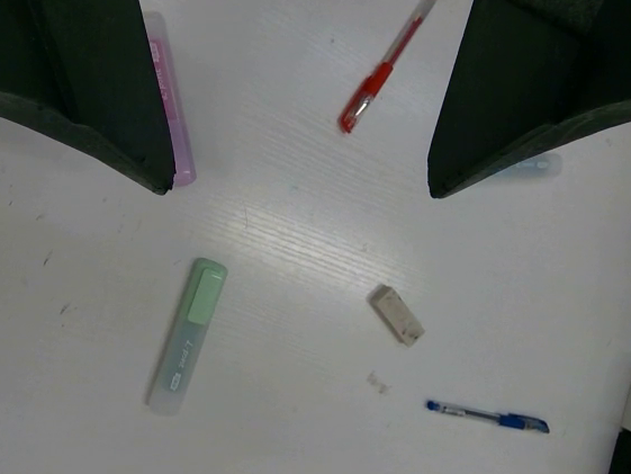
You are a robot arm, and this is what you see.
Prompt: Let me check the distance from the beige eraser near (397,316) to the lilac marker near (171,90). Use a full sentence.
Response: From the beige eraser near (397,316) to the lilac marker near (171,90) it is 25.2 centimetres.

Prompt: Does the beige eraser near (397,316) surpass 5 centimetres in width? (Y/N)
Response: N.

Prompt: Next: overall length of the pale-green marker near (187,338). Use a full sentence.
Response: The maximum extent of the pale-green marker near (187,338) is roughly 12.0 centimetres.

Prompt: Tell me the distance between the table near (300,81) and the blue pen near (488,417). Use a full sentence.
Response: Between the table near (300,81) and the blue pen near (488,417), the distance is 35.7 centimetres.

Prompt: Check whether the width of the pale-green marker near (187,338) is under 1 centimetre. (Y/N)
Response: N.

